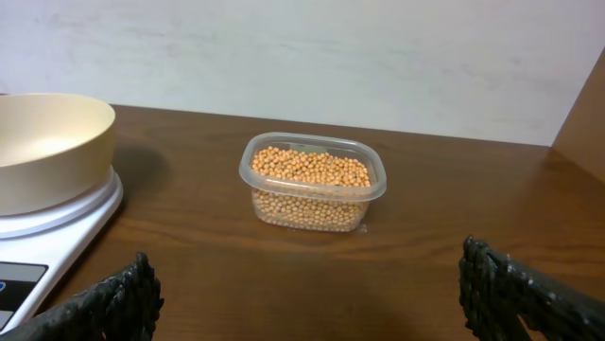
Input: How far is the white scale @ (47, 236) from my fingertips?
Output: 29.2 centimeters.
